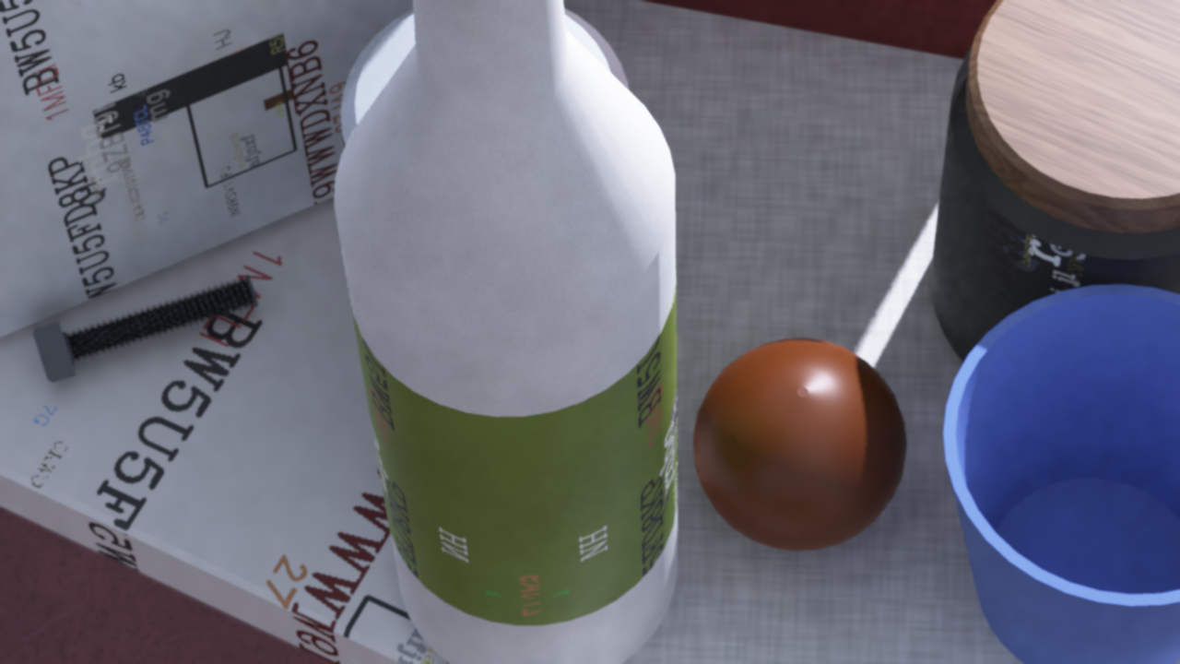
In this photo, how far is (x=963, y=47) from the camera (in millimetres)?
973

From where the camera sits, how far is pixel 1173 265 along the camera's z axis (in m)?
0.842

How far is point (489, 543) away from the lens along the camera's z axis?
80.6 cm

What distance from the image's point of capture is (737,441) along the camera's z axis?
86.0cm

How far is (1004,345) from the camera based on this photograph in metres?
0.843

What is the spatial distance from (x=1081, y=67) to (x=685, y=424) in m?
0.155

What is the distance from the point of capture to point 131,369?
93.5 cm

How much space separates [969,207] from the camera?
860 millimetres

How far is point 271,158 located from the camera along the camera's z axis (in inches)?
36.55

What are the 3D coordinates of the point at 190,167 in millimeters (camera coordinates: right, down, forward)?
(-110, -45, 914)

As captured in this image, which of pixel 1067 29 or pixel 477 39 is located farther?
pixel 1067 29

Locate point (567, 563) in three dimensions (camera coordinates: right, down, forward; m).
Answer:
(-0.006, 0.057, 0.817)

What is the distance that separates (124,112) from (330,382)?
0.336 ft

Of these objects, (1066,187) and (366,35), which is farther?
(366,35)

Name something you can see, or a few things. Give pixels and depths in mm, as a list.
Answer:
- ball (799, 444): 854 mm

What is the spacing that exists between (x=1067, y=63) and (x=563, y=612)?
18.9 cm

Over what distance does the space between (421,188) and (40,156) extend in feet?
0.682

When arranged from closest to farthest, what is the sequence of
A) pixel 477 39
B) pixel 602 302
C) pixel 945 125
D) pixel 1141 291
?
pixel 477 39 < pixel 602 302 < pixel 1141 291 < pixel 945 125
